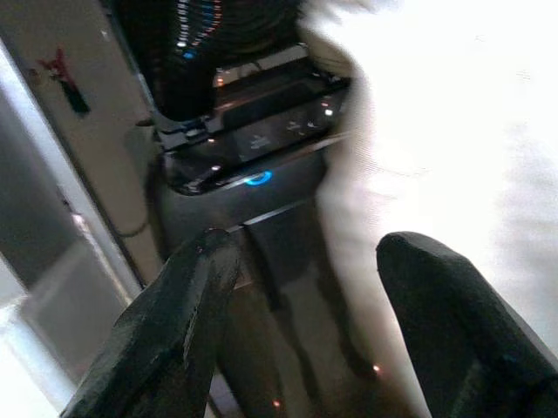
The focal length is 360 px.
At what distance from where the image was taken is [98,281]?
11.57 inches

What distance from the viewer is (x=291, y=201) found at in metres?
0.430

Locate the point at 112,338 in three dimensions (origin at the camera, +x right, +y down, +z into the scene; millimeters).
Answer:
(-30, 23, 62)

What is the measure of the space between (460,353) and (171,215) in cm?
38.6

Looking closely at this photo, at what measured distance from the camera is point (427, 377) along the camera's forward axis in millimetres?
76

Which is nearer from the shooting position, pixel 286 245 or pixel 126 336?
pixel 126 336

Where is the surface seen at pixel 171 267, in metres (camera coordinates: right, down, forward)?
(-0.024, 0.013, 0.077)

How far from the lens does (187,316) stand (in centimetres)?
6.4

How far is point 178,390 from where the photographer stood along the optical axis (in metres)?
0.060

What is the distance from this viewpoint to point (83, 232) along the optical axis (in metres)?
0.300

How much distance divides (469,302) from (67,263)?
282 millimetres

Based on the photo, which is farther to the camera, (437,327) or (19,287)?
(19,287)

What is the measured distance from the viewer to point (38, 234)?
9.83 inches

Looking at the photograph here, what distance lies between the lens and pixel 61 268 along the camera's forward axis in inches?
10.16

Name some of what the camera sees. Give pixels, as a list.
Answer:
- washing machine (254, 166)
- control panel (262, 140)

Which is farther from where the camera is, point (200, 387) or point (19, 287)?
point (19, 287)

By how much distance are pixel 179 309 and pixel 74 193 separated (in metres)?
0.297

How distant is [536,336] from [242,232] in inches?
14.74
